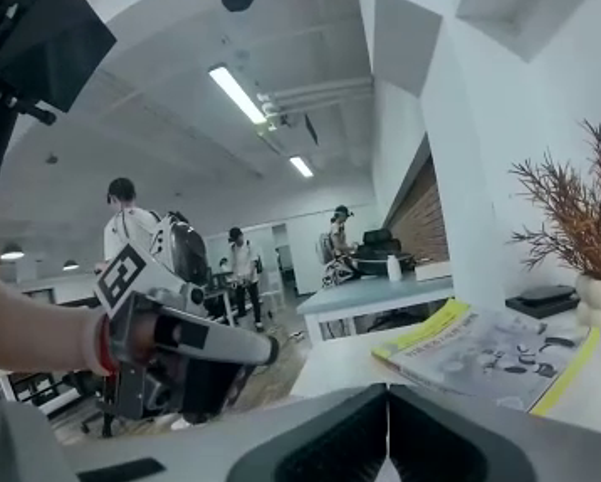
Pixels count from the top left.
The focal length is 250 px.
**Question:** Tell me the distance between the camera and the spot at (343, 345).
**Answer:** Roughly 0.43 m

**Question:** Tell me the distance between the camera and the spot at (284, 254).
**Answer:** Roughly 4.78 m

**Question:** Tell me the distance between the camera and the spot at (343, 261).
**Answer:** Roughly 1.59 m

